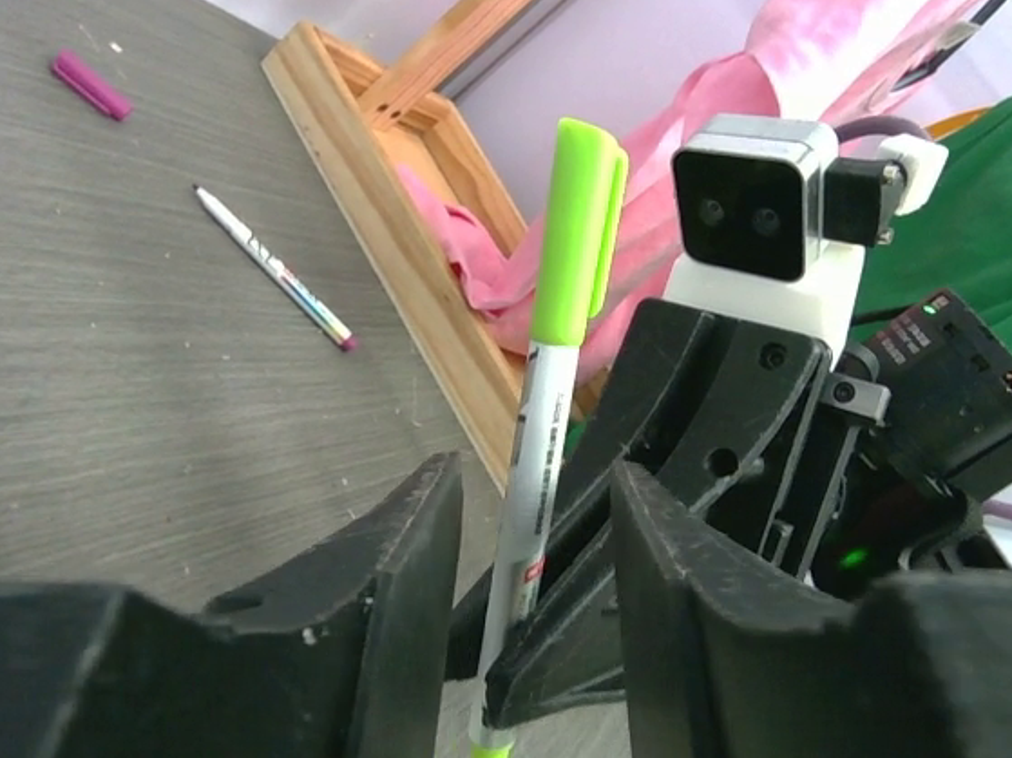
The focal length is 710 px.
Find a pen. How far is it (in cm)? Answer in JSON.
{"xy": [210, 203], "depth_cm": 42.0}
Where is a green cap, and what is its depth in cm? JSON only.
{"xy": [589, 167], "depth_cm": 12.8}
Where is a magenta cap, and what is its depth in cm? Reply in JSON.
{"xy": [69, 67], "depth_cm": 37.8}
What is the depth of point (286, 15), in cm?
64.1
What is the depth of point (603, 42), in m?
0.771
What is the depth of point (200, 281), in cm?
38.6
